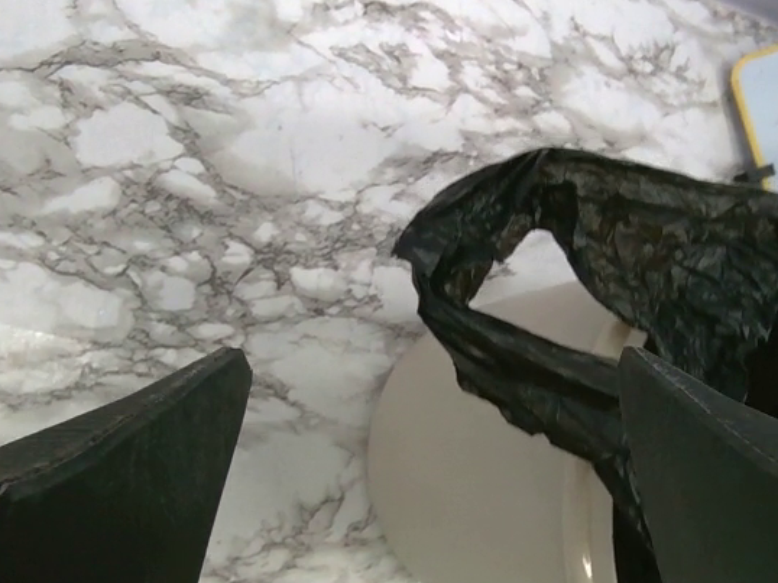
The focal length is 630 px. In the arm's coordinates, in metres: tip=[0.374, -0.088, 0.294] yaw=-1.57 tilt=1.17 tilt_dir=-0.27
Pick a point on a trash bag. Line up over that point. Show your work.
Trash bag: at (768, 303)
Where the gripper would land: (200, 397)
Error right in the image ≈ 0.147 m
Error up in the image ≈ 0.029 m
Image right, in the arm's axes = (cos(yaw), sin(yaw)) = (cos(-1.57), sin(-1.57)) = (0.001, -1.000)
Image up, in the arm's axes = (-sin(yaw), cos(yaw)) = (1.000, 0.001)
Move = error right × image right + error up × image up = 0.147 × (0.001, -1.000) + 0.029 × (1.000, 0.001) = (0.029, -0.147) m
New position = tip + move = (0.374, -0.088) + (0.029, -0.147) = (0.403, -0.235) m
Distance to move = √(0.029² + (-0.147)²) = 0.150 m
Lined up before moving (within 0.02 m)? 0.150 ≥ 0.02, so no
